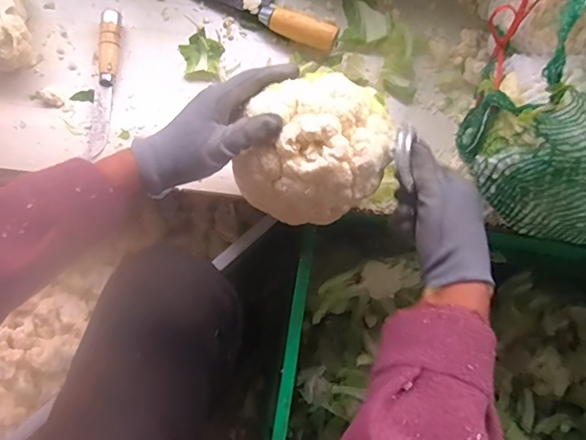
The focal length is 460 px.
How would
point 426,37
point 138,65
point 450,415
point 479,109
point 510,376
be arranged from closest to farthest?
point 450,415, point 479,109, point 138,65, point 426,37, point 510,376

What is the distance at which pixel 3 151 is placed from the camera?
1.655ft

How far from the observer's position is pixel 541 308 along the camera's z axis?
2.553ft

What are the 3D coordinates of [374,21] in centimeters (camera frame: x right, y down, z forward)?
(10.2, -25.8, 59.9)

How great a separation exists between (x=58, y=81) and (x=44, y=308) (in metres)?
0.293

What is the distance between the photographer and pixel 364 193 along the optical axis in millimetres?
440

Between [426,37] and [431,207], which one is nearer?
[431,207]

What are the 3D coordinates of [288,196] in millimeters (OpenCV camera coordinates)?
(-7, -22, 422)

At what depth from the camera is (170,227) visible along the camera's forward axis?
0.646m

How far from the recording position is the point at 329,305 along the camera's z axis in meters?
0.648

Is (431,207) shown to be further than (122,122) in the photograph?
No

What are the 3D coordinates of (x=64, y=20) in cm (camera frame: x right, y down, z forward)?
(-29.7, -25.9, 55.0)

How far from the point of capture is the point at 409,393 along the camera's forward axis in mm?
349

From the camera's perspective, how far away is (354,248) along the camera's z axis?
688 mm

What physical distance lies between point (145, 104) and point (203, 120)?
20.2 centimetres

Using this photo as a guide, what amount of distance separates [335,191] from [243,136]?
0.098 metres

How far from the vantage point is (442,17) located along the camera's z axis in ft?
2.051

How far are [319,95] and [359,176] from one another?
79 mm

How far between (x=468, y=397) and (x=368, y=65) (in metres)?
0.405

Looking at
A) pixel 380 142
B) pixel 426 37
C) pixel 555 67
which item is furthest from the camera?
pixel 426 37

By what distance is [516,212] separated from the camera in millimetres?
494

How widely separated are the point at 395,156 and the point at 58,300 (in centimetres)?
45.9

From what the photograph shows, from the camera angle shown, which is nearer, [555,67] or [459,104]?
[555,67]
